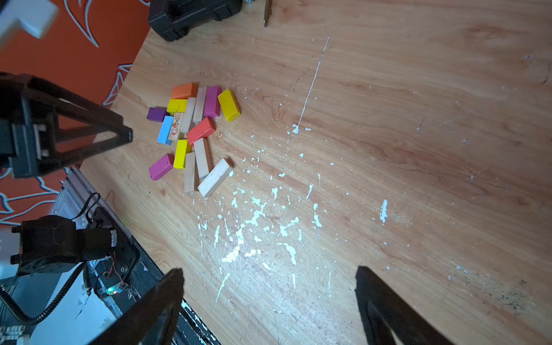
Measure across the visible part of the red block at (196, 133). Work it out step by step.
Actual size ≈ 6.5 cm
Endpoints: (188, 140), (212, 122)
Apparent size = √((212 - 188)² + (140 - 122)²) = 30 px
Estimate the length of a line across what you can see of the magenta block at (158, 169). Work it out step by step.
Actual size ≈ 6.8 cm
Endpoints: (150, 176), (174, 157)
Apparent size = √((174 - 150)² + (176 - 157)²) = 31 px
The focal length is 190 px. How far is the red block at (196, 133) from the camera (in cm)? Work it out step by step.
Depth = focal length × actual size / apparent size = 190 × 6.5 / 30 = 41.2 cm
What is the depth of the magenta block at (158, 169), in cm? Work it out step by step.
Depth = focal length × actual size / apparent size = 190 × 6.8 / 31 = 41.7 cm
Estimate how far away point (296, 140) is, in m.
0.330
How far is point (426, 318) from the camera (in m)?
0.226
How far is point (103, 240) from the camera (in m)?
0.419
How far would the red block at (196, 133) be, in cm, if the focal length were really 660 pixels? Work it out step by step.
Depth = focal length × actual size / apparent size = 660 × 6.5 / 30 = 143.0 cm
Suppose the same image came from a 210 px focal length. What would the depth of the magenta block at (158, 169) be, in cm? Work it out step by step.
Depth = focal length × actual size / apparent size = 210 × 6.8 / 31 = 46.1 cm
